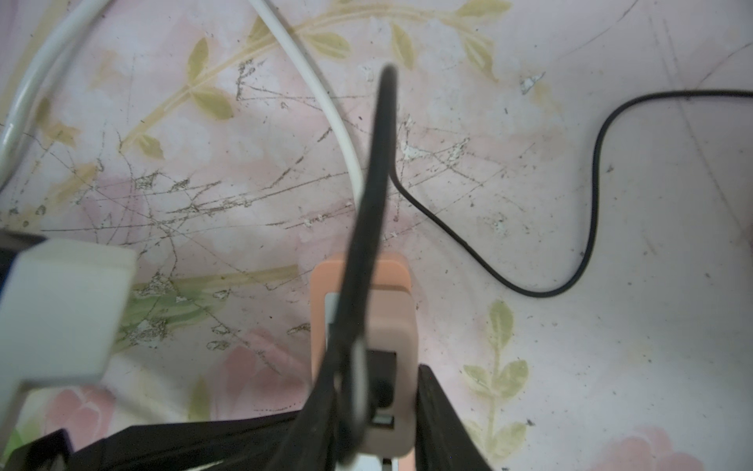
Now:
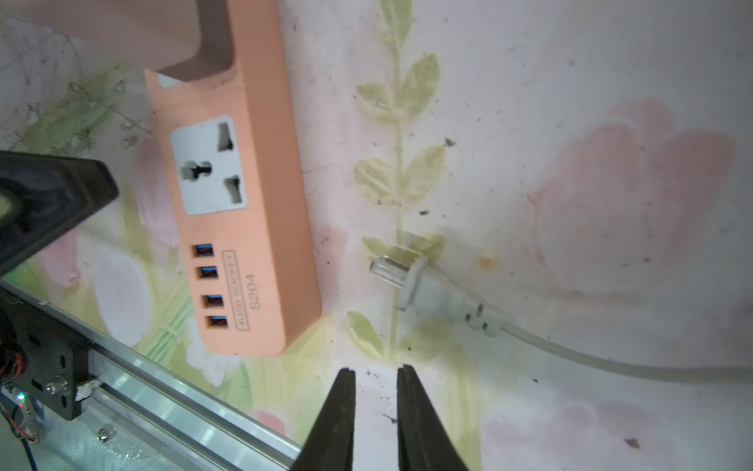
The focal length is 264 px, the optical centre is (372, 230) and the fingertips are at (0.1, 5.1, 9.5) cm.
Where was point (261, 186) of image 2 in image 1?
out of view
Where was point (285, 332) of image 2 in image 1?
out of view
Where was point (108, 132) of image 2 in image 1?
[192, 329]
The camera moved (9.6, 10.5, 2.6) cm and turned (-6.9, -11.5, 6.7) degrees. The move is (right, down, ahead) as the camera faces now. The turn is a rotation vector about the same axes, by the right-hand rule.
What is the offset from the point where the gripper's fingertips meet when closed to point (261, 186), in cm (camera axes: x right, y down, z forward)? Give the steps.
In image 1: out of view, so can't triangulate
Estimated depth: about 10.4 cm
Right of the camera = (x - centre x) * depth / focal length = (261 - 372) * 10.4 / 264 = -4.4 cm
Down from the camera = (y - centre y) * depth / focal length = (186 - 230) * 10.4 / 264 = -1.7 cm
From the fingertips = (right, down, depth) - fingertips = (-4.4, -1.7, 10.4) - (0.1, 5.1, 9.5) = (-4.5, -6.8, 0.9) cm
Between the fingers? no
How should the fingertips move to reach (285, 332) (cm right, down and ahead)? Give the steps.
In image 1: out of view, so can't triangulate
Estimated depth: about 11.2 cm
Right of the camera: about -3.7 cm
Down from the camera: about 4.0 cm
From the fingertips = (right, down, depth) - fingertips = (-3.7, 4.0, 11.2) - (0.1, 5.1, 9.5) = (-3.8, -1.1, 1.7) cm
Between the fingers? no
